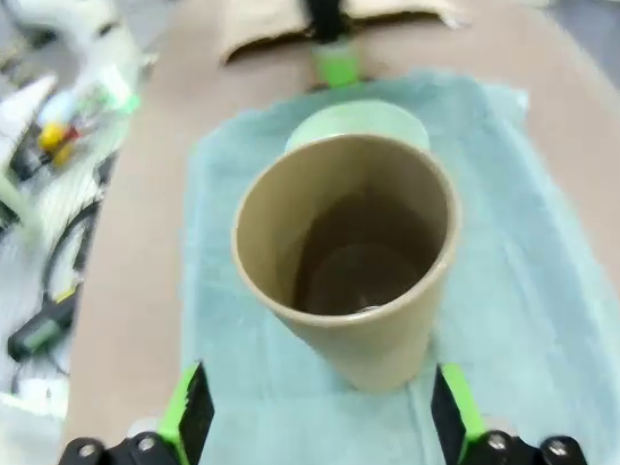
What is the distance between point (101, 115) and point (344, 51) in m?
0.703

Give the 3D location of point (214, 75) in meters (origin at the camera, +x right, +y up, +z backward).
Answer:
(-0.136, 0.227, -0.553)

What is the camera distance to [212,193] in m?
0.393

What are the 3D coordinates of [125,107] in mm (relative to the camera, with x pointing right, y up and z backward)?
(-417, 288, -841)

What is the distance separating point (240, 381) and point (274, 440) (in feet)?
0.173

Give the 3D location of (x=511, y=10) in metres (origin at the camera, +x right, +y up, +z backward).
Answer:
(0.299, 0.337, -0.503)

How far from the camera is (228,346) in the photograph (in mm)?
306

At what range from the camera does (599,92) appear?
0.377 metres

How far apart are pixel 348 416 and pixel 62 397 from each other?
1.497ft

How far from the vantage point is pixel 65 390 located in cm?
48.9

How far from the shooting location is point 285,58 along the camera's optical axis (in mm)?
532

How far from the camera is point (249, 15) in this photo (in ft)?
2.014

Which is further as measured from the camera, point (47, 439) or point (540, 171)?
point (47, 439)

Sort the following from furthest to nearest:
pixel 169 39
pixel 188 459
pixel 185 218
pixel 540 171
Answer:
pixel 169 39 > pixel 185 218 > pixel 540 171 > pixel 188 459

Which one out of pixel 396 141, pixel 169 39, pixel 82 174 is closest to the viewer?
pixel 396 141

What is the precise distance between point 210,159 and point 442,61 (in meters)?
0.297

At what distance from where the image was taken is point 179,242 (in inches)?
15.35

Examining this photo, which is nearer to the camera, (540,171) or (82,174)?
(540,171)

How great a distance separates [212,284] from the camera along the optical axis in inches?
13.18

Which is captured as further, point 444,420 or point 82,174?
point 82,174

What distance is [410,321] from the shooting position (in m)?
0.144

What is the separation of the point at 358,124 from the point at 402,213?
0.602 ft

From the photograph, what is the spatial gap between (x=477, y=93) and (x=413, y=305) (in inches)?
12.55
